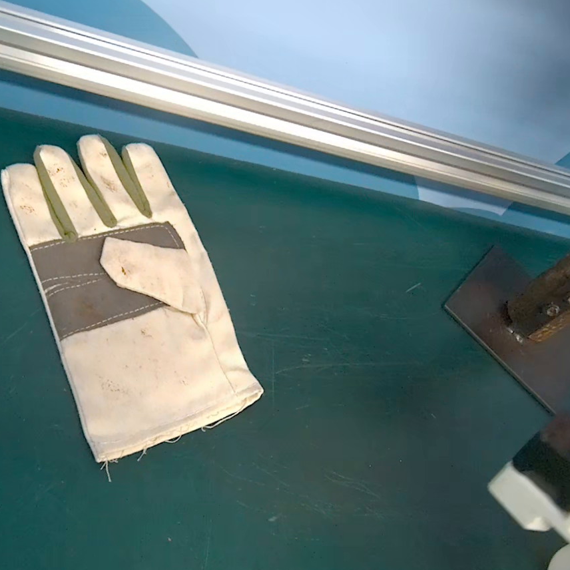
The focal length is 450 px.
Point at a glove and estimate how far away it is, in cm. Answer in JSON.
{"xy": [140, 321], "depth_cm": 32.3}
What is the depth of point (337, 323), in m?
0.379
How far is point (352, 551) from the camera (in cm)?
29.8
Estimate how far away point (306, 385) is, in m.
0.343
